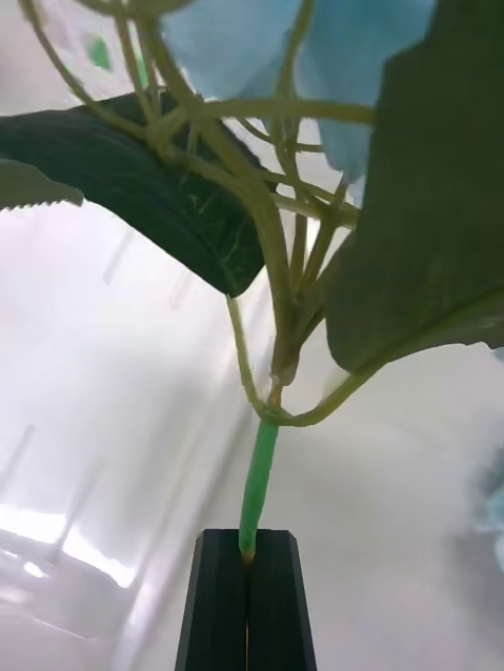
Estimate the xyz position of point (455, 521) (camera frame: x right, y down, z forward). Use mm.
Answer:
(148, 136, 300)

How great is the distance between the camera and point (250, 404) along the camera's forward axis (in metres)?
0.292

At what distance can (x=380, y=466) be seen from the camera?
29.9cm

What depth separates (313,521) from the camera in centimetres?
29.0

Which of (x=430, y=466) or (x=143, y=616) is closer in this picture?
(x=143, y=616)

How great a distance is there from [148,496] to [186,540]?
4.0 cm

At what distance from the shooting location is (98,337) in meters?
0.284

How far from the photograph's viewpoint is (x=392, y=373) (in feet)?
1.012

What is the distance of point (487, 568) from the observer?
11.72 inches

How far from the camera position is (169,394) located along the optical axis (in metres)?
0.283

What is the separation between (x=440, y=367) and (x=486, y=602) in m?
0.171

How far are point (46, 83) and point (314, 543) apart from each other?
387mm

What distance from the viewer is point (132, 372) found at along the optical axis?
11.14 inches

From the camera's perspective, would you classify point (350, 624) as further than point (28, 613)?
Yes

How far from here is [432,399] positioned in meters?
0.309

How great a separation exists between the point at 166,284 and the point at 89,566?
0.194 metres

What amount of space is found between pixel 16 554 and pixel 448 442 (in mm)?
307

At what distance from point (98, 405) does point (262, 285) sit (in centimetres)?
14.1

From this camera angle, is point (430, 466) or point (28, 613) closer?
point (28, 613)

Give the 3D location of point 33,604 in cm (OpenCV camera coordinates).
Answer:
(-13.7, 16.9, 25.5)

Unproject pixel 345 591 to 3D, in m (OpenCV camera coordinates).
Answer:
(0.066, 0.180, 0.287)
